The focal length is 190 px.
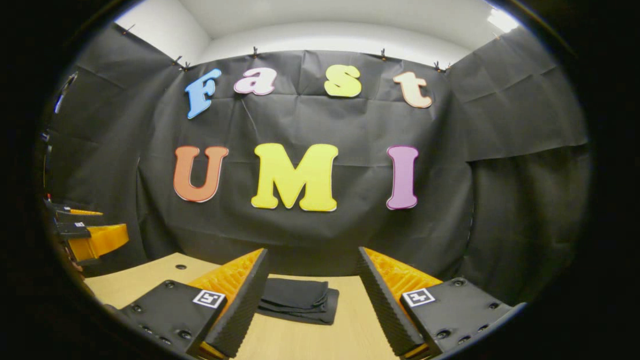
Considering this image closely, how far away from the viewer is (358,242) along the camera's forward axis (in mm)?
712

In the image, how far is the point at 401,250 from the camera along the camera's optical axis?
69.4cm

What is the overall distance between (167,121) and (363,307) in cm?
120.3

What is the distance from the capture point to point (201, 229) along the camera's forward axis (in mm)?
708

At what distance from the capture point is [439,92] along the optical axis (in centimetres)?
77.7

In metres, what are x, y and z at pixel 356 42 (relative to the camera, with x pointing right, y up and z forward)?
(0.253, 1.019, 0.875)

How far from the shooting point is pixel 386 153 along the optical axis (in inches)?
28.80

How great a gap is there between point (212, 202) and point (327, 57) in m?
1.005

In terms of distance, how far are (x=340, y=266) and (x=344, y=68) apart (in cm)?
107.0

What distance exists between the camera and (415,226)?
70.4 centimetres

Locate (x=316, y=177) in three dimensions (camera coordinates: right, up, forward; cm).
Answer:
(-1.3, 0.9, 72.0)

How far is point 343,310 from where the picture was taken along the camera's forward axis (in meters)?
0.464

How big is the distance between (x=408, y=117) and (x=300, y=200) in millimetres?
651

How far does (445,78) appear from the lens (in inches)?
31.10

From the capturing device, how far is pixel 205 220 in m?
0.720

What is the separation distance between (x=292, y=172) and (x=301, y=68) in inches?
23.24

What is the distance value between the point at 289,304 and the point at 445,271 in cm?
77.8

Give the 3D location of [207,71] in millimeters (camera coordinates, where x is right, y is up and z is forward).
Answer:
(-605, 665, 699)
